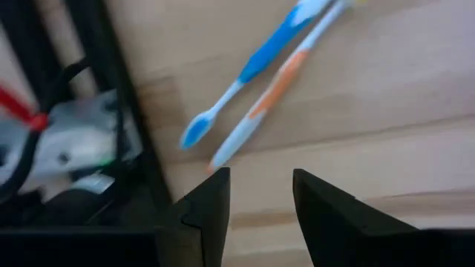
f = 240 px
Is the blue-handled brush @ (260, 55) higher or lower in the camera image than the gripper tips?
Higher.
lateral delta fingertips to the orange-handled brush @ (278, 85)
0.017 m to the right.
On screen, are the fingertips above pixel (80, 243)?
Yes.
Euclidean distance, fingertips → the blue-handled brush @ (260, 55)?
Around 0.088 m.
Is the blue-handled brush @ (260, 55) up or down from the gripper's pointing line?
Up.
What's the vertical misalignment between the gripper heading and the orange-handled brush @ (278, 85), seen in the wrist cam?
0.031 m up.
